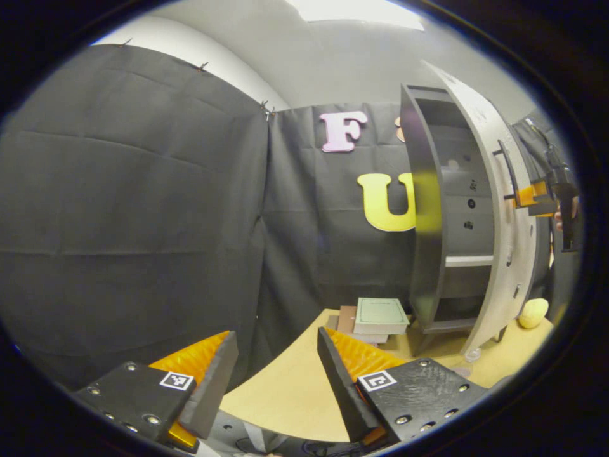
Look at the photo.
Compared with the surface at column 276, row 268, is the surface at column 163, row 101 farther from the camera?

No

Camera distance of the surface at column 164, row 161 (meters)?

0.557 m

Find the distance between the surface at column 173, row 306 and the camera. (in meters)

0.565 m

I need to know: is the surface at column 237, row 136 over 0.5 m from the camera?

Yes

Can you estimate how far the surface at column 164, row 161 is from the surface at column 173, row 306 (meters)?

0.600 m

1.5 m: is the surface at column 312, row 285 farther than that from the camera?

No

